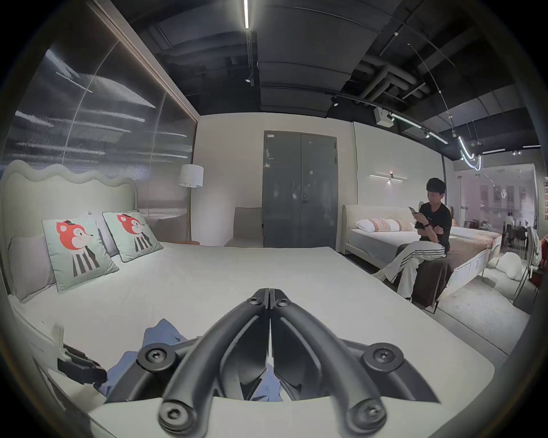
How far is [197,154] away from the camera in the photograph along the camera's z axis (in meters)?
2.77

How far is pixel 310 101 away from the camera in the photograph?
7.785ft

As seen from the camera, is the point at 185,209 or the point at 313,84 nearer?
the point at 313,84

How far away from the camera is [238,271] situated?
82.7cm

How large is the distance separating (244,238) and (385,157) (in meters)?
3.46

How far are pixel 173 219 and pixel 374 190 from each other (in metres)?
3.83

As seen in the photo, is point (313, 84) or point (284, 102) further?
point (284, 102)

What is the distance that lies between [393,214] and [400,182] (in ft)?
3.03

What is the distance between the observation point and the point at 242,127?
109.73 inches

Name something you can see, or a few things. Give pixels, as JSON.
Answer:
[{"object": "person", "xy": [426, 236]}]

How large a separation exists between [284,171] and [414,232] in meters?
2.72

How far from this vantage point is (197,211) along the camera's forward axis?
2.81 m

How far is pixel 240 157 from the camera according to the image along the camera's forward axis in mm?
2828

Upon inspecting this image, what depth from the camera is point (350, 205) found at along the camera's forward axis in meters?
2.86

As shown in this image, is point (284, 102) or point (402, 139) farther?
point (402, 139)

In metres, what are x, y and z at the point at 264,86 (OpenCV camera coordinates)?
(-0.147, -2.120, 2.010)

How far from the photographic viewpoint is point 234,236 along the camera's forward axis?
210.2 cm

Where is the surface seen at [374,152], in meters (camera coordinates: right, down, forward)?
(2.218, -1.495, 2.935)
